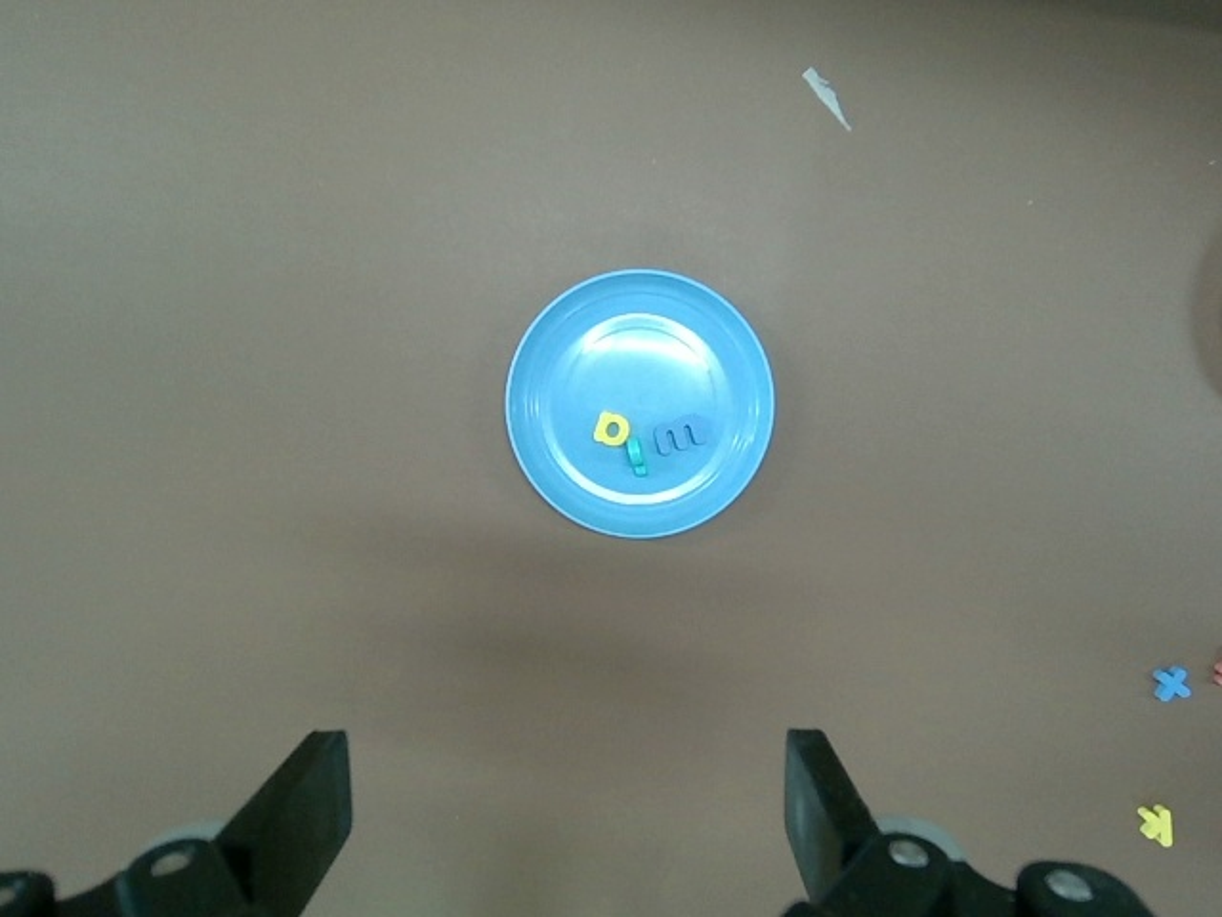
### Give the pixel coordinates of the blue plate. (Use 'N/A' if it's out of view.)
(640, 325)

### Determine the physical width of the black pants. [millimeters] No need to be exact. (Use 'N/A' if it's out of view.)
N/A

